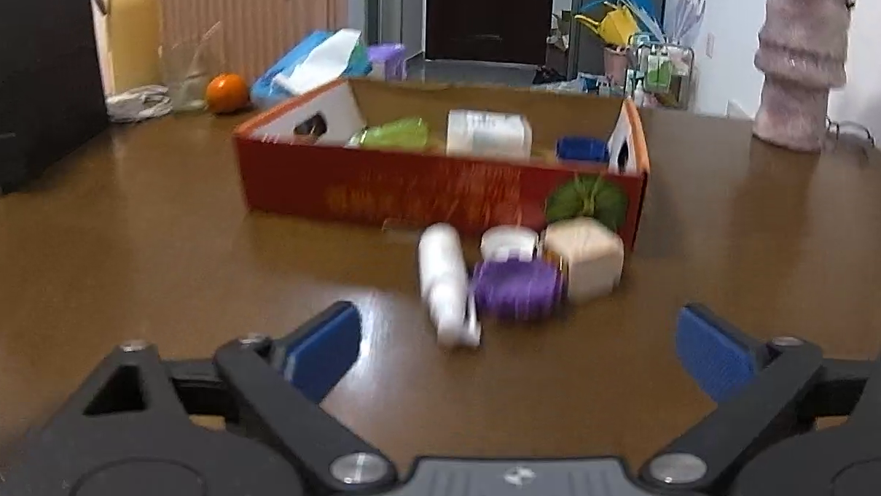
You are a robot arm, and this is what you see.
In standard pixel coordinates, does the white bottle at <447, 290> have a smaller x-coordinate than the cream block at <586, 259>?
yes
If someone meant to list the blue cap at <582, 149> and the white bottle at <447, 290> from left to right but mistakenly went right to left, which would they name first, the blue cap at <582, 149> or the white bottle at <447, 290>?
the blue cap
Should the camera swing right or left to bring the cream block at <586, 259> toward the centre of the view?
right
